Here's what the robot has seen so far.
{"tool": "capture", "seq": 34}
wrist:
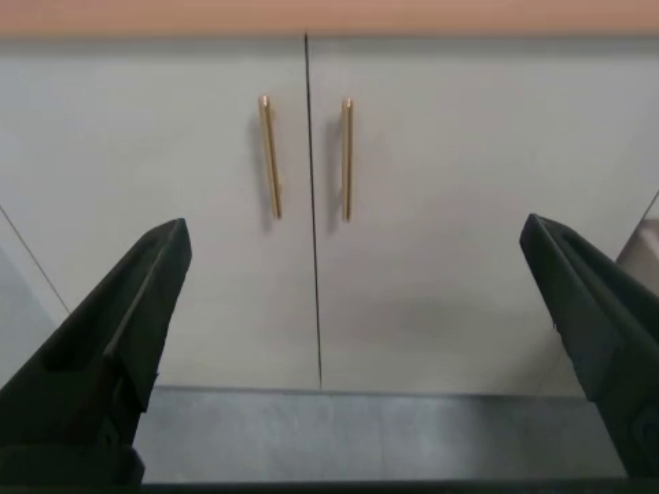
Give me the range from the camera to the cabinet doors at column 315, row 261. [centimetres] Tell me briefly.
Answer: Around 59.4cm.
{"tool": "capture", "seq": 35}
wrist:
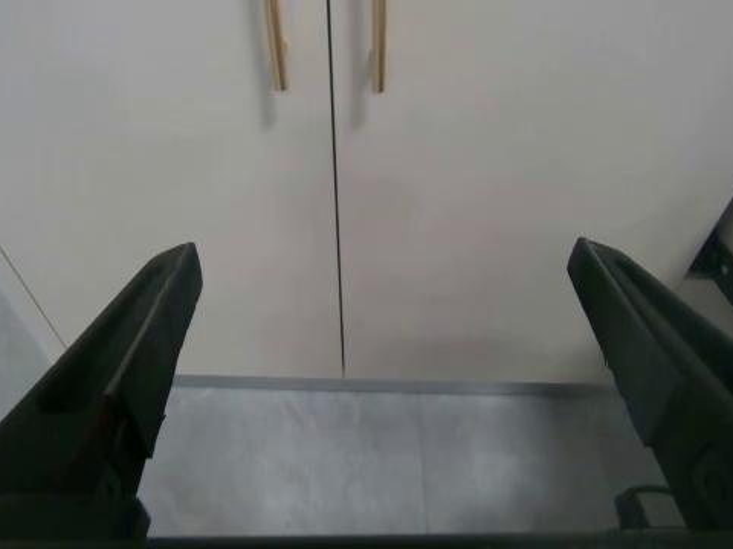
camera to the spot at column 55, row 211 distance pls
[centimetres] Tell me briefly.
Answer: Roughly 52.5cm from the viewpoint.
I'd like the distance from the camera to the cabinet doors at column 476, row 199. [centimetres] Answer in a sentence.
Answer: The cabinet doors at column 476, row 199 sit about 49.8cm away.
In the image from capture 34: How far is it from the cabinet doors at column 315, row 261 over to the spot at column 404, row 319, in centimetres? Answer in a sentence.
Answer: That's roughly 17.6cm.
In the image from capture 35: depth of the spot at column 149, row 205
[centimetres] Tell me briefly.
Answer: Estimated at 51.4cm.
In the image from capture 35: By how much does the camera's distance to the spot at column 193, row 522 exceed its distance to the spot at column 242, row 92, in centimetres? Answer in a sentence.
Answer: It's 25.6cm farther away.
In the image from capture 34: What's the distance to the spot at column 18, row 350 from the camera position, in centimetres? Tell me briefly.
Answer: Maybe 64.3cm.
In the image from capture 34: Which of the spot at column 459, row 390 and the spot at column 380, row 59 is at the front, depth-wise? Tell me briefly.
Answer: Going with the spot at column 380, row 59.
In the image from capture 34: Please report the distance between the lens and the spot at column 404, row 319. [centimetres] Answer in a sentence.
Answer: I'd estimate 67.3cm.
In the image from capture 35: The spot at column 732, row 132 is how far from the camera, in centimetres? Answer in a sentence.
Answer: The spot at column 732, row 132 sits about 44.6cm away.
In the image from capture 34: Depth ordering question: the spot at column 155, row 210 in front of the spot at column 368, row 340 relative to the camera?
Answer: yep
